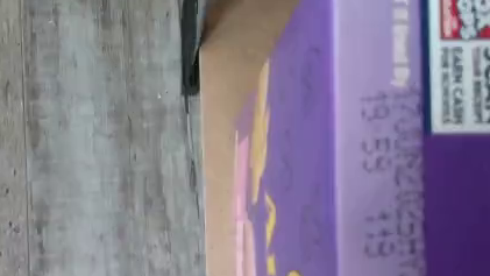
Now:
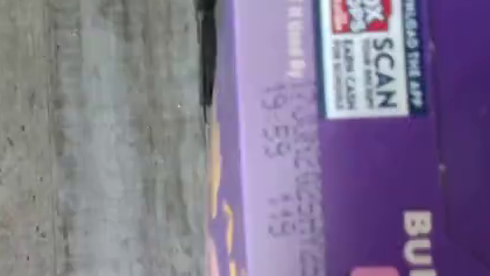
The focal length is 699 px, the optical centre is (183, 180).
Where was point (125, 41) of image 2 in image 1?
[103, 28]
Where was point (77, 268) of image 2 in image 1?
[51, 264]
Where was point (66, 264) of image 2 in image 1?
[40, 261]
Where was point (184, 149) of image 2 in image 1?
[164, 141]
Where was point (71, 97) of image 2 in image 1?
[47, 86]
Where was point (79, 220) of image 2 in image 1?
[54, 215]
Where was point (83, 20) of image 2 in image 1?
[60, 6]
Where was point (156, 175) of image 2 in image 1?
[135, 168]
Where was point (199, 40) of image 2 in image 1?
[181, 27]
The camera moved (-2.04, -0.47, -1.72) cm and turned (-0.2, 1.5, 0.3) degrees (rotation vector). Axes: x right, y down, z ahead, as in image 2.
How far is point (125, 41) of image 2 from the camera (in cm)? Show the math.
Match in image 1: (103, 28)
Lens distortion: small
Without the rotation = (103, 28) rotated by (0.2, -1.5, -0.3) degrees = (84, 25)
Shift in x = 84 - 125 = -41 px
Pixels from centre = 84 - 183 = -99 px
Depth = (focal length × move right - pixels from centre × move ahead) / shift = (699 × (-2.04) - (-99) × (-1.72)) / (-41) = (-1425.96 - 170.28) / (-41) = -1596.24 / (-41) = 38.9 cm
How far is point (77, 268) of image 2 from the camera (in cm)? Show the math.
Match in image 1: (51, 264)
Lens distortion: small
Without the rotation = (51, 264) rotated by (0.2, -1.5, -0.3) degrees = (32, 263)
Shift in x = 32 - 77 = -45 px
Pixels from centre = 32 - 183 = -151 px
Depth = (focal length × move right - pixels from centre × move ahead) / shift = (699 × (-2.04) - (-151) × (-1.72)) / (-45) = (-1425.96 - 259.72) / (-45) = -1685.68 / (-45) = 37.5 cm
